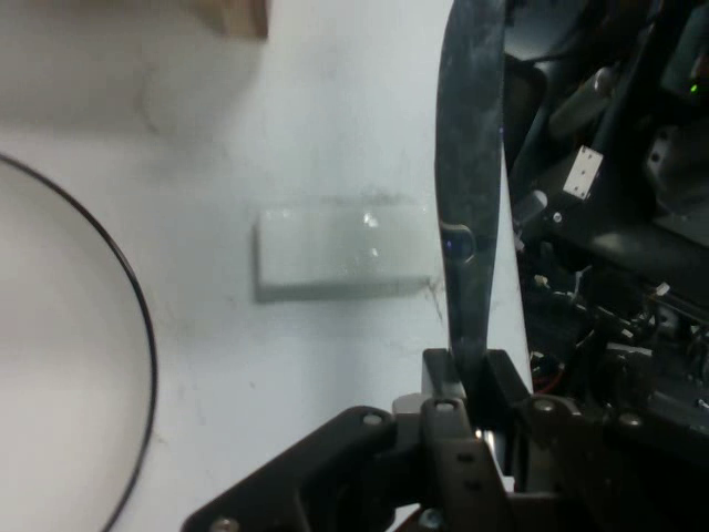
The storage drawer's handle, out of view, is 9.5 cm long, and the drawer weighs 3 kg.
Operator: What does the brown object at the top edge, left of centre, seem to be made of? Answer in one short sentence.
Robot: It seems to be made of wood.
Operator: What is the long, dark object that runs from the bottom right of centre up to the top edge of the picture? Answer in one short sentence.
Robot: It is a knife with a dark blade.
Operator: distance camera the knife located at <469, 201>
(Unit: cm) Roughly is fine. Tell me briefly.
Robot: 17 centimetres.
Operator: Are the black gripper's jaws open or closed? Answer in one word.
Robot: Closed
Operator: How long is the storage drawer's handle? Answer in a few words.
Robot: 9.5 cm
